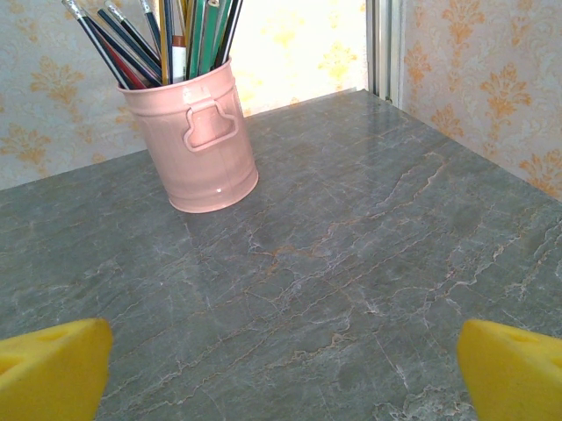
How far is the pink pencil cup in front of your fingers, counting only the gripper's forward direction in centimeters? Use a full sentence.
To be level with the pink pencil cup, the gripper must still advance 19.2 cm.
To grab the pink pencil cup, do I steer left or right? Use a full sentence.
Measured against the claw, the pink pencil cup lies left.
